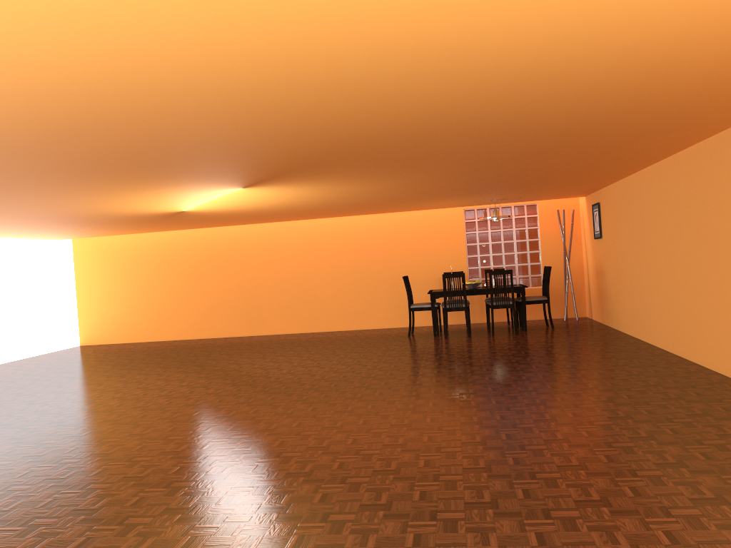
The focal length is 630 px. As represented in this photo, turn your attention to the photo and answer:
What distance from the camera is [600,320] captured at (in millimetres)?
8419

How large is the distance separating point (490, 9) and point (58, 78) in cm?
152

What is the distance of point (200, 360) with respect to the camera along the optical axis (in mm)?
7414

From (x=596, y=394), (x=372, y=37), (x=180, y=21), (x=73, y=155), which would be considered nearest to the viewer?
(x=180, y=21)

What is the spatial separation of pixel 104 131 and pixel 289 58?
1337 millimetres

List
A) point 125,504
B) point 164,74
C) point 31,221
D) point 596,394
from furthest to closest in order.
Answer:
point 31,221 → point 596,394 → point 125,504 → point 164,74

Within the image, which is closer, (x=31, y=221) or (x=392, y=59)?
(x=392, y=59)

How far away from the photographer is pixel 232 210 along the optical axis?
23.7 feet

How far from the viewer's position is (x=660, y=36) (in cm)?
227

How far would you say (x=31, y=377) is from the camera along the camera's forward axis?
23.1 feet

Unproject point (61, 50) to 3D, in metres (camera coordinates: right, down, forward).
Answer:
(-0.96, -0.70, 1.99)

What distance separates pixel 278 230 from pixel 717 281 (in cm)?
660

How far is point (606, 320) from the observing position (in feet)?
26.4

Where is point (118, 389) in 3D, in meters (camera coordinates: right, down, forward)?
(-2.27, 1.06, 5.82)

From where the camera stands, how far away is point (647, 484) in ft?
8.46

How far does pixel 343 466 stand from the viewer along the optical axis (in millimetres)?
3091

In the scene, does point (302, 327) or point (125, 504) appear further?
point (302, 327)

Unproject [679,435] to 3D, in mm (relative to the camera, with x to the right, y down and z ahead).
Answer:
(1588, 818, 3204)

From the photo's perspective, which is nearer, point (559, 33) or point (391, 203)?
point (559, 33)

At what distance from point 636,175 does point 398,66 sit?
4733 millimetres

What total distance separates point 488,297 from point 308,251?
2.82 m

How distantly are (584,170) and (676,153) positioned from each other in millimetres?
879

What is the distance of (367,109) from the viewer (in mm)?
3024
